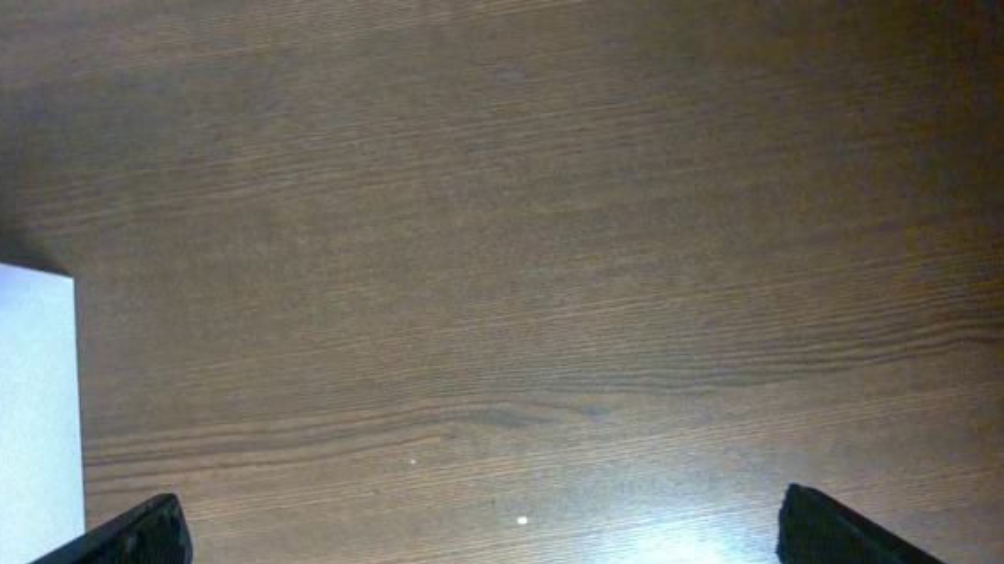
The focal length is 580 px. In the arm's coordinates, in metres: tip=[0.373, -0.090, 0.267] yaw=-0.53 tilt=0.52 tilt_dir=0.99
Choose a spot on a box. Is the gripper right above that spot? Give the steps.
Box: pixel (15, 389)
Spot straight below the gripper: (451, 409)
Error right in the picture: about -0.237 m
Error up in the picture: about 0.012 m
Picture right, in the arm's axes = (cos(yaw), sin(yaw)) = (cos(-0.53), sin(-0.53)) = (0.863, -0.506)
Picture up, in the arm's axes = (-sin(yaw), cos(yaw)) = (0.506, 0.863)
Move = error right * picture right + error up * picture up = -0.237 * (0.863, -0.506) + 0.012 * (0.506, 0.863) = (-0.198, 0.130) m
Goal = tip + move = (0.373, -0.090) + (-0.198, 0.130) = (0.175, 0.040) m
Length of the move = sqrt((-0.198)^2 + 0.130^2) = 0.237 m
Lined up (within 0.02 m)? 0.237 >= 0.02, so no
